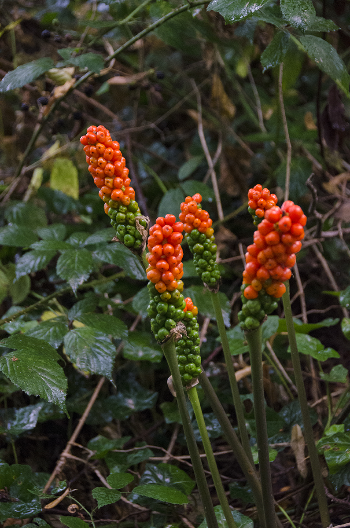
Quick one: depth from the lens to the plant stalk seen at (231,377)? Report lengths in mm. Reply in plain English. Roughly 308mm.
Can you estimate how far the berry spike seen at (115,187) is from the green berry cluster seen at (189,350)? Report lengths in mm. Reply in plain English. That's roughly 88mm.
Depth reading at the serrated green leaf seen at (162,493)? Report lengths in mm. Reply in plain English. Around 299mm.
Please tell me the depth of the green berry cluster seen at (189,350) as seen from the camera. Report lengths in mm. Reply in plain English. It's about 262mm away.
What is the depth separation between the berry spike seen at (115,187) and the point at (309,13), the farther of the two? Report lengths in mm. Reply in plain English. Something like 49mm.
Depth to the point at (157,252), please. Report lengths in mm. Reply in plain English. Estimated at 237mm.
